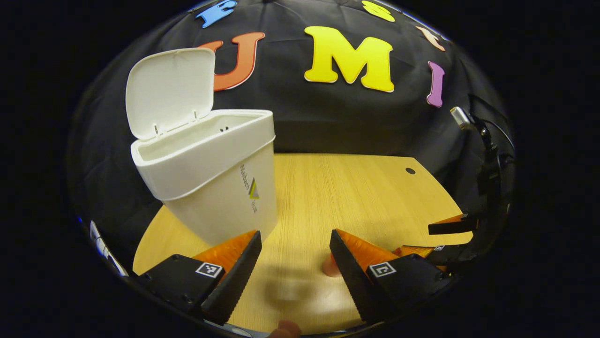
3D dist pixel (251, 131) to pixel (222, 233) ... 0.158 m
pixel (325, 231) to pixel (184, 222) straight line ... 0.294 m
distant one of pixel (349, 86), pixel (222, 233) ... pixel (349, 86)
camera-to-pixel (247, 151) distance ... 0.177 m
farther from camera (pixel (184, 222) vs pixel (245, 182)) ... pixel (245, 182)
camera-to-pixel (325, 231) distance ... 0.325 m
d(pixel (247, 151), pixel (349, 86)) ... 0.446 m
depth at pixel (251, 131) ... 0.168 m
